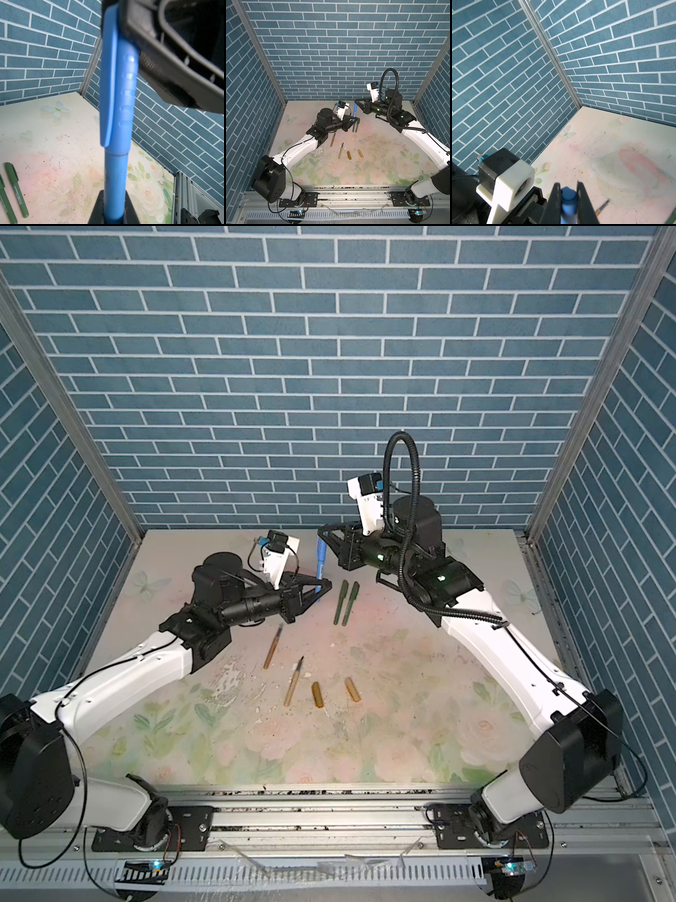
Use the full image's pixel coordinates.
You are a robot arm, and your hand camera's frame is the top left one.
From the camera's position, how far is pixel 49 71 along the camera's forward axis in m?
0.549

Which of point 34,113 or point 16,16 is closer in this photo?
point 16,16

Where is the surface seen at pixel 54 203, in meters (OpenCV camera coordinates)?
(-0.148, 0.220, 0.305)

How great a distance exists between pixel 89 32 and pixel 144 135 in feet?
1.846

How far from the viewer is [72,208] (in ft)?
1.035

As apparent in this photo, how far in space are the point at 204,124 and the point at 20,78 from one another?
77.7cm

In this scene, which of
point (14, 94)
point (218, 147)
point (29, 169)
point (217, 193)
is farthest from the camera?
point (217, 193)

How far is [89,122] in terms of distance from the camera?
0.617 m

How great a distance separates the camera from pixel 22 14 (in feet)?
1.211

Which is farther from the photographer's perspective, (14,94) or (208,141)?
(208,141)

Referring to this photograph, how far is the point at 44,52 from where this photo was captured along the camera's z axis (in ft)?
1.584

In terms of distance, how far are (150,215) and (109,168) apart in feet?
1.565

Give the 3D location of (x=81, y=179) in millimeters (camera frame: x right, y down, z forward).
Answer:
(-97, 201, 387)

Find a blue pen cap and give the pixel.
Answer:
(123, 87)

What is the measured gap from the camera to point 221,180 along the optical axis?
586 mm

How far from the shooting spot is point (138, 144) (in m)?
0.745

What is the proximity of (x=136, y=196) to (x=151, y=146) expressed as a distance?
325 millimetres

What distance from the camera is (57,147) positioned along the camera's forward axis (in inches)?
16.98
